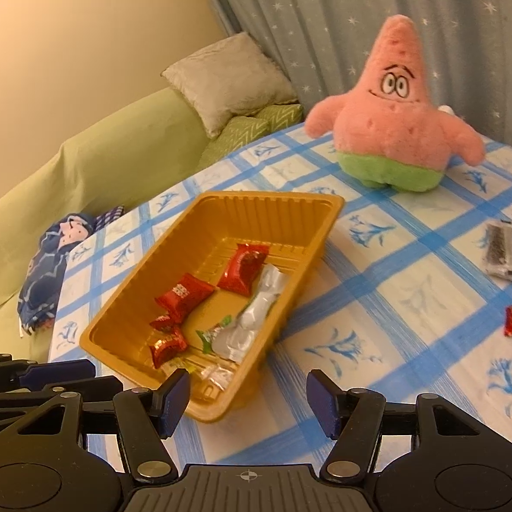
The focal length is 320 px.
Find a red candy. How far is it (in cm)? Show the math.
Position in the image: (238, 277)
Endpoints: (233, 291), (253, 244)
Apparent size = √((253 − 233)² + (291 − 244)²) = 51 px
Actual size ≈ 6.1 cm
Depth = focal length × actual size / apparent size = 320 × 6.1 / 51 = 38.3 cm
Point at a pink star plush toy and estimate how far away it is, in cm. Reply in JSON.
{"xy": [391, 139], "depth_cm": 31.9}
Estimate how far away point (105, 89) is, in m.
1.169
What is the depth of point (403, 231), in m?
0.352
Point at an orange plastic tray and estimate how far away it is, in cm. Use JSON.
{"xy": [293, 222], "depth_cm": 38.3}
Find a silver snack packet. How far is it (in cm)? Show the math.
Position in the image: (233, 339)
Endpoints: (222, 357), (278, 270)
Apparent size = √((278 − 222)² + (357 − 270)²) = 103 px
Actual size ≈ 10.9 cm
Depth = focal length × actual size / apparent size = 320 × 10.9 / 103 = 33.9 cm
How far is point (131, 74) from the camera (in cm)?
117.3
